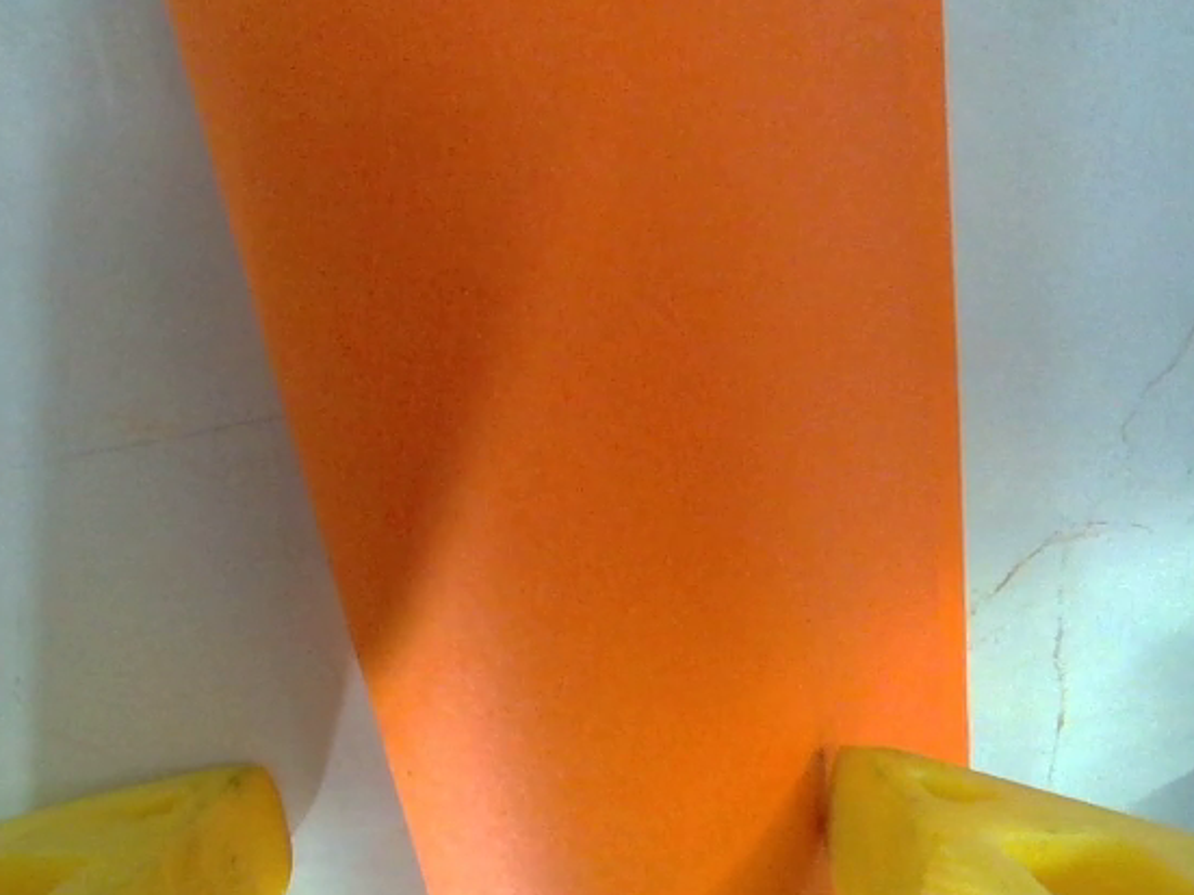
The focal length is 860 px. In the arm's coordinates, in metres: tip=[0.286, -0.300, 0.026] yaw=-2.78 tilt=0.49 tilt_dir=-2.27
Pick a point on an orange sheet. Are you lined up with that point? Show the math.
Orange sheet: pixel (594, 226)
Spot straight below the gripper: (529, 779)
Offset right in the picture ~ 0.008 m
Offset up in the picture ~ 0.060 m
Picture right, in the arm's axes = (cos(yaw), sin(yaw)) = (cos(-2.78), sin(-2.78)) = (-0.935, -0.354)
Picture up, in the arm's axes = (-sin(yaw), cos(yaw)) = (0.354, -0.935)
Move = offset right * picture right + offset up * picture up = 0.008 * (-0.935, -0.354) + 0.060 * (0.354, -0.935) = (0.014, -0.059) m
Target = tip + move = (0.286, -0.300) + (0.014, -0.059) = (0.300, -0.359) m
Length of the move = sqrt(0.014**2 + (-0.059)**2) = 0.061 m
Lined up (within 0.02 m)? 0.061 >= 0.02, so no
